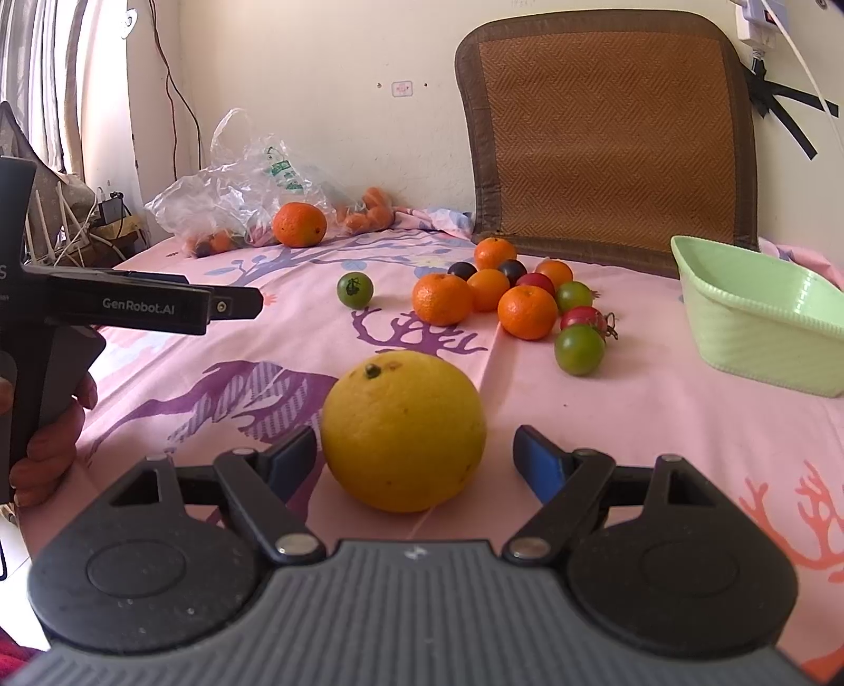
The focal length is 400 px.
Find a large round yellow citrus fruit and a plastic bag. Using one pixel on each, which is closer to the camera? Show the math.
Large round yellow citrus fruit: at (402, 427), depth ≈ 12.0 cm
Plastic bag: at (224, 208), depth ≈ 52.7 cm
Comparison: 12.0 < 52.7
Closer to the camera: large round yellow citrus fruit
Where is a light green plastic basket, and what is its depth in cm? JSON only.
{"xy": [748, 332], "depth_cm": 16.2}
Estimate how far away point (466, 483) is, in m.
0.14
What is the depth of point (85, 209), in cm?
61.5
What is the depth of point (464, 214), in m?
0.52
